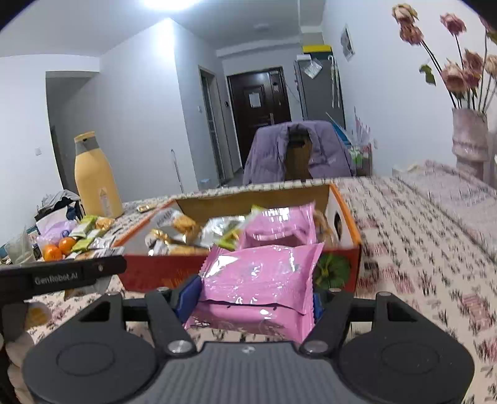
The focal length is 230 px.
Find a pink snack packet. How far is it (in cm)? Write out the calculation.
Location: (282, 226)
Edge pixels: (241, 233), (314, 223)
Span in pixels = √((314 - 241)² + (233 - 223)²) = 74 px
Real span ≈ 8.2 cm
Depth = focal length × real span / span in pixels = 230 × 8.2 / 74 = 25.5 cm
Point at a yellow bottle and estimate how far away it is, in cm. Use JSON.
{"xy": [93, 177], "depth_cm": 59.5}
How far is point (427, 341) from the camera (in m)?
0.046
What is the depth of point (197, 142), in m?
2.949
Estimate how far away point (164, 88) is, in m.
2.401
